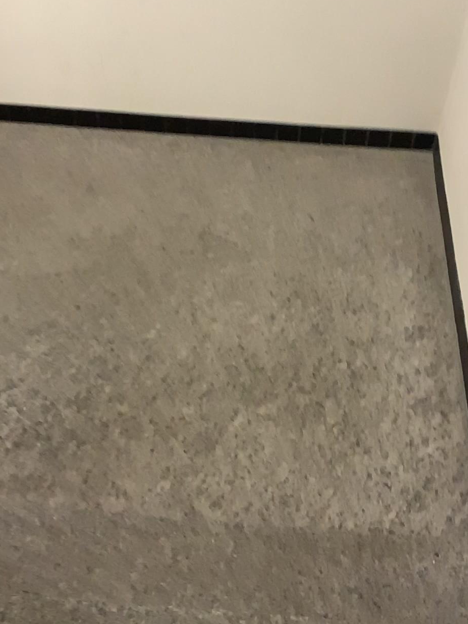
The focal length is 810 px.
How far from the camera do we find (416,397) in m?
2.61

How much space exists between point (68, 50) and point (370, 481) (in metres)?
2.13

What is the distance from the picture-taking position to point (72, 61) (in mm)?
3355

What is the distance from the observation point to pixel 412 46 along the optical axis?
3.17m

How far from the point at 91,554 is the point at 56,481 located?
0.36 metres

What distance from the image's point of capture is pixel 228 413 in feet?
8.42

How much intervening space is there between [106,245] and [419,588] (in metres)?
1.74

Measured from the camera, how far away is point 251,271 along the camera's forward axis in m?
3.01

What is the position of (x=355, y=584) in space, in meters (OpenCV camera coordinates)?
(0.30, 0.67, 2.00)

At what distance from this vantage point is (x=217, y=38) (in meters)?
3.22

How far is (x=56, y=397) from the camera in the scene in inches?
102

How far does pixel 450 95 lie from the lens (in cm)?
318

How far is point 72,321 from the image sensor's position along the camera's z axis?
2.83 metres

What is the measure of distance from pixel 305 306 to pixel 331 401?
1.40 feet

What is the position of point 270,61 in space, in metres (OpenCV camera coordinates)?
(0.15, -1.02, 3.27)

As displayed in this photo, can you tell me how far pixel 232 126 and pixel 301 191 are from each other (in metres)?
0.47

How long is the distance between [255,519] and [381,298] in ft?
3.44

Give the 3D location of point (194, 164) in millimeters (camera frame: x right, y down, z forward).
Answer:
(-168, -629, 3433)
